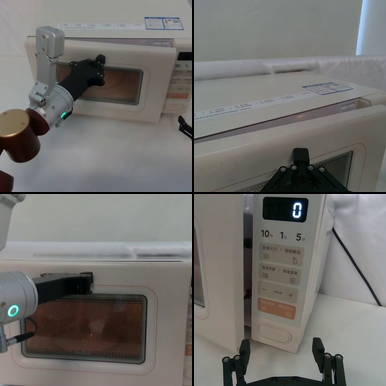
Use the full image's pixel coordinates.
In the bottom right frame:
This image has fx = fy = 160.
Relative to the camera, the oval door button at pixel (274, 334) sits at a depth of 25.2 centimetres.
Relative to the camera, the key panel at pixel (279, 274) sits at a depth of 20.9 centimetres.
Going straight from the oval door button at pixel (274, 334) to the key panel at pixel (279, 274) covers 10.2 centimetres.
